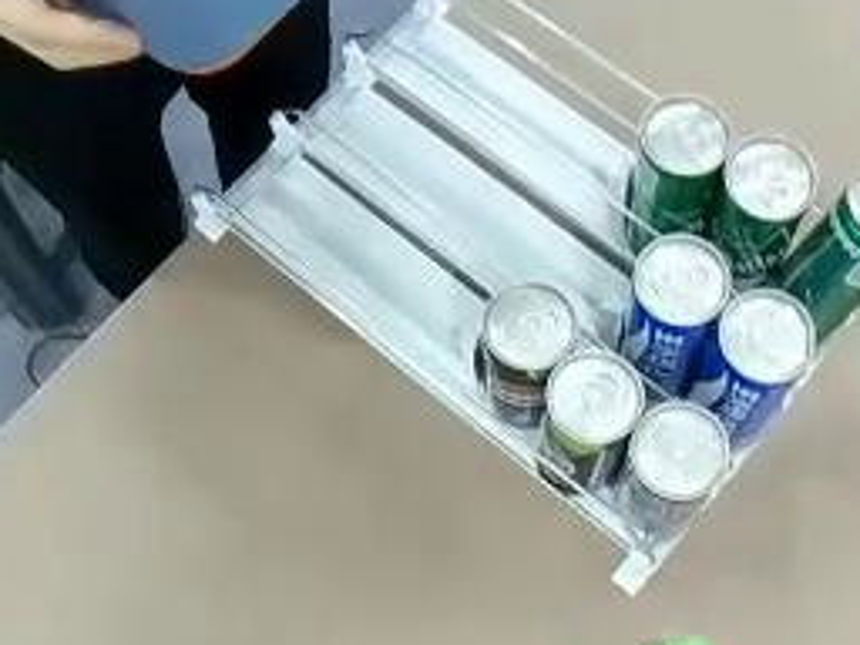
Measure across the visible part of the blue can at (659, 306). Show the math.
Real size: about 4.4 cm
Endpoints: (631, 293), (707, 329)
Size in pixels = sqrt((707 - 631)^2 + (329 - 293)^2) = 84 px
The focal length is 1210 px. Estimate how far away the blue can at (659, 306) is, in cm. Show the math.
Depth = focal length * real size / size in pixels = 1210 * 4.4 / 84 = 63.4 cm
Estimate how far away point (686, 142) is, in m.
0.647
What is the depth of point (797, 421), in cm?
71.9
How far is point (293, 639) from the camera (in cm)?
71.4
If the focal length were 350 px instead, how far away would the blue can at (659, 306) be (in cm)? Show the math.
Depth = focal length * real size / size in pixels = 350 * 4.4 / 84 = 18.3 cm
